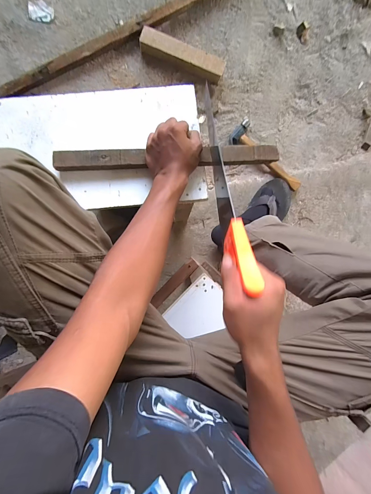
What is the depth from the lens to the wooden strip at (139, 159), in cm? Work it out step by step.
Edge pixels: (52, 161), (279, 154)
Real size across the view ≈ 41.1 cm
Size in pixels = sqrt((279 - 52)^2 + (161 - 154)^2) = 227 px
Focal length ≈ 240 px
Distance = focal length * real size / size in pixels = 240 * 41.1 / 227 = 43.5 cm
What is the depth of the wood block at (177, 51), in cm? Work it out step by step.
Edge pixels: (139, 37), (222, 74)
Real size across the view ≈ 25.0 cm
Size in pixels = sqrt((222 - 139)^2 + (74 - 37)^2) = 91 px
Distance = focal length * real size / size in pixels = 240 * 25.0 / 91 = 65.9 cm
